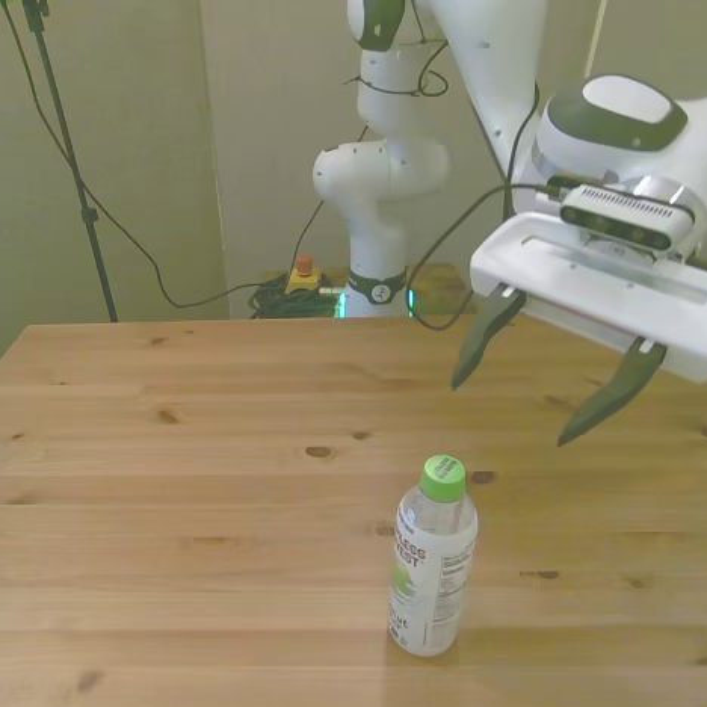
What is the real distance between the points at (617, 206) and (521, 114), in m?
0.25
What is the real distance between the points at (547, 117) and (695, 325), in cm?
22.3
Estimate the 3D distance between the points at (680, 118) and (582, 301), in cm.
18.4
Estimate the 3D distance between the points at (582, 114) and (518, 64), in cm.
19.2
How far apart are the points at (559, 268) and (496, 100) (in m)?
0.29
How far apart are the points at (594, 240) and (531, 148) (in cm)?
13.2
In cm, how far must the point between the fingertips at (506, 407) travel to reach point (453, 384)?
4.6
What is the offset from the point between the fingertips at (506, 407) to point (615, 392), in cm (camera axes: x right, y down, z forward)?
6.5, -1.2, -2.7
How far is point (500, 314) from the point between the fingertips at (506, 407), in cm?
8.0
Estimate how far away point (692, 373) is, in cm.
41.2
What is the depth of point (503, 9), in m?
0.60
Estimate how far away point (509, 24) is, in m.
0.61
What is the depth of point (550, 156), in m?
0.52
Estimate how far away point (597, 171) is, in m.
0.51
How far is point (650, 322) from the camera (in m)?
0.42
